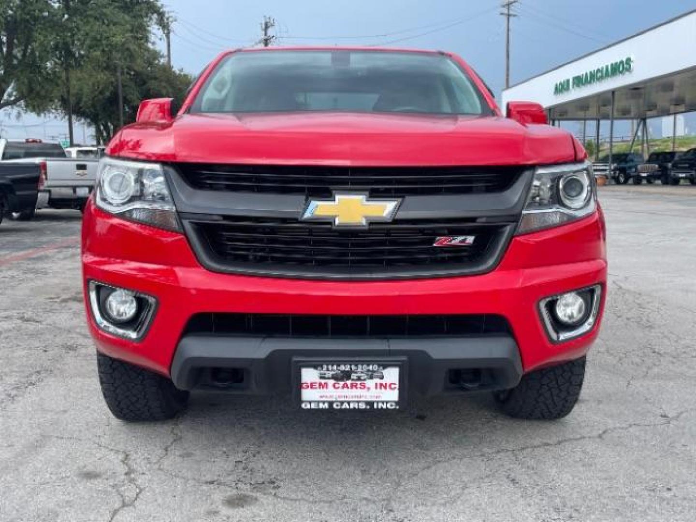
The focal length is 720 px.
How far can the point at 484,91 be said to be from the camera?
3967 mm

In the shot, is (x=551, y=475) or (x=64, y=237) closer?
(x=551, y=475)

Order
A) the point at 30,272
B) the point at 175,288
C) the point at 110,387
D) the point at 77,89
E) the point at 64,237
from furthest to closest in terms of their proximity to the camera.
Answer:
the point at 77,89 > the point at 64,237 > the point at 30,272 > the point at 110,387 > the point at 175,288

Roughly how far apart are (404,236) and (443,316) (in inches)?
13.0

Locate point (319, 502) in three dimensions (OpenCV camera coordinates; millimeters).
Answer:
(-104, 886, 2623)

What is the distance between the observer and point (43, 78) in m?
24.2

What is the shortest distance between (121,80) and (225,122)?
130 feet

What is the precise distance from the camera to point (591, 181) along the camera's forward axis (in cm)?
290

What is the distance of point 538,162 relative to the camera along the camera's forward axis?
272 cm

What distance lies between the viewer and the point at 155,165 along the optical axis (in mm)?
2699

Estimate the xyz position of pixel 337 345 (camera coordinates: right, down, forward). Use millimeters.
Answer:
(-39, 299, 2533)

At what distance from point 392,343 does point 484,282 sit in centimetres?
40

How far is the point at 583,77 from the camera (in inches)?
1245

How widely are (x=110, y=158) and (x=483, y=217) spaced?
4.85ft

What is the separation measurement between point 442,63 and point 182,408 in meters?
2.47

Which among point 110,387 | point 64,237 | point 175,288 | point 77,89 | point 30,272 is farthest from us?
point 77,89

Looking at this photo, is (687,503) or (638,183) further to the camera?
(638,183)

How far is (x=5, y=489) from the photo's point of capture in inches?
106

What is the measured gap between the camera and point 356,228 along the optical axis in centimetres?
257

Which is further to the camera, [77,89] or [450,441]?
[77,89]

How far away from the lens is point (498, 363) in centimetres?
257

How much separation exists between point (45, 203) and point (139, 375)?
11.1 metres

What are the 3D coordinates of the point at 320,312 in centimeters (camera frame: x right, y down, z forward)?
(-10, 18, 253)
